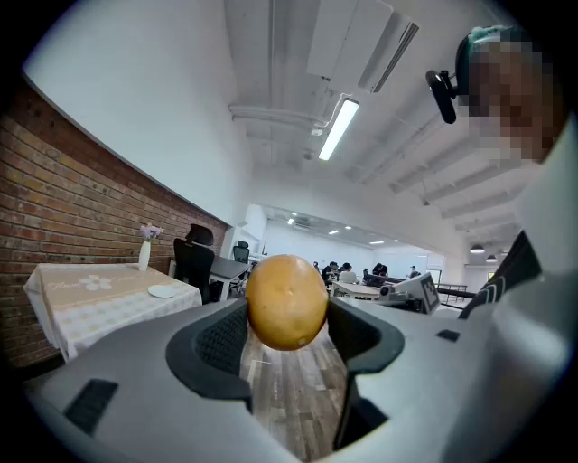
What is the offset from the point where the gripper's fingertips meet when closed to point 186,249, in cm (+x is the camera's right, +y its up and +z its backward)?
(-103.5, -12.5, -107.1)

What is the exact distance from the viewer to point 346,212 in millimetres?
3437

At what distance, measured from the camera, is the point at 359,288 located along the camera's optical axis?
231.0 centimetres

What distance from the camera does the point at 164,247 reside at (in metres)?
1.204

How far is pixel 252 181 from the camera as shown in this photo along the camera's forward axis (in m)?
3.271

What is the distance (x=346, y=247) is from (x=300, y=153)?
15.240 ft

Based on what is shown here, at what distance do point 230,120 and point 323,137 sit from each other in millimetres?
1576

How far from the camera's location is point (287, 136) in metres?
2.235

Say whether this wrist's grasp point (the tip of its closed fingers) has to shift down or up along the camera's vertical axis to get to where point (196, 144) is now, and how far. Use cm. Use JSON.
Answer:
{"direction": "up", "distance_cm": 98.3}

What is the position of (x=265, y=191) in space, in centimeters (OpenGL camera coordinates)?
(-56.1, 99.2, -326.8)

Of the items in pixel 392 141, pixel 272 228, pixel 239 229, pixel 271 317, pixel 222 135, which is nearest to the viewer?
pixel 271 317

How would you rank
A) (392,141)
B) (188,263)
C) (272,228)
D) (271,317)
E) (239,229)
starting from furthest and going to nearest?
(272,228), (239,229), (392,141), (188,263), (271,317)

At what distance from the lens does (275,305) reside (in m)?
0.074

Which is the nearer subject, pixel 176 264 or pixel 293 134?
pixel 176 264

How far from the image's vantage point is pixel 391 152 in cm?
212.1

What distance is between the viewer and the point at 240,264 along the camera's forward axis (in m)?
2.368

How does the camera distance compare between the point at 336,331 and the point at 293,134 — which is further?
the point at 293,134

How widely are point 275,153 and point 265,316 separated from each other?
3339 millimetres

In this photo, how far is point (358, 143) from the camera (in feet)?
7.471

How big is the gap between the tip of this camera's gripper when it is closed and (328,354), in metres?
1.995

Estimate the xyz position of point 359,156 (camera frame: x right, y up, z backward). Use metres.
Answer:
(1.609, 1.686, -2.658)

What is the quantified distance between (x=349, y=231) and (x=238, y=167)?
504.1cm

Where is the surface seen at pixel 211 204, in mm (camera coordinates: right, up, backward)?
(-1147, 397, -1863)

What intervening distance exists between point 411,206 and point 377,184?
5.563ft

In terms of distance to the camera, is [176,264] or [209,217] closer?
[176,264]

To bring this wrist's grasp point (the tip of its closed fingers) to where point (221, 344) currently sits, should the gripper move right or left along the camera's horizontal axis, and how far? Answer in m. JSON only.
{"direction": "left", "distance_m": 0.043}

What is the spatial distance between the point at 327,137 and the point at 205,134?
66.28 inches
